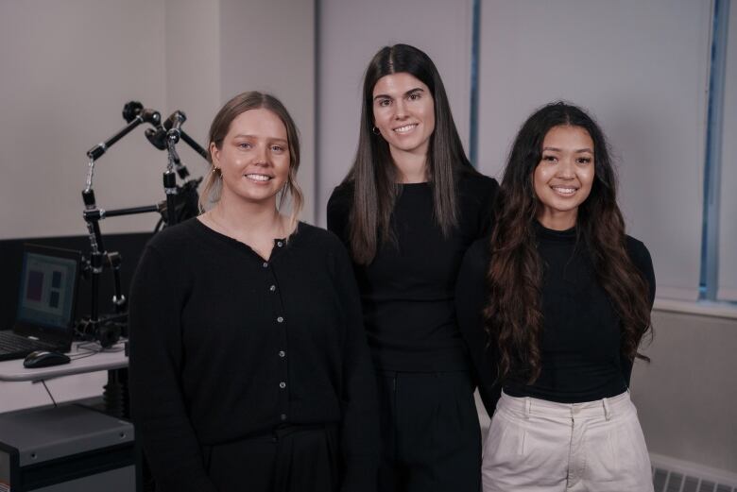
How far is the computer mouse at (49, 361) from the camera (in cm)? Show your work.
Opposite edges: (22, 362), (70, 357)
True size: about 14.4 cm
Size in the image = sqrt((70 - 22)^2 + (362 - 357)^2) = 48 px
Focal length: about 760 px
Depth = focal length * true size / size in the image = 760 * 14.4 / 48 = 228.0 cm
